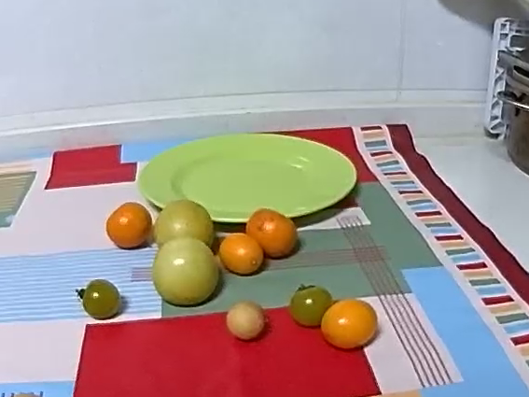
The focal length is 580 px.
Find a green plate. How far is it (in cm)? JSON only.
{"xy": [232, 175], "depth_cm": 61.3}
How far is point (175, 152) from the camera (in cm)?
63.8
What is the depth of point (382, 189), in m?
0.595
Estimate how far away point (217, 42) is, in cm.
66.2
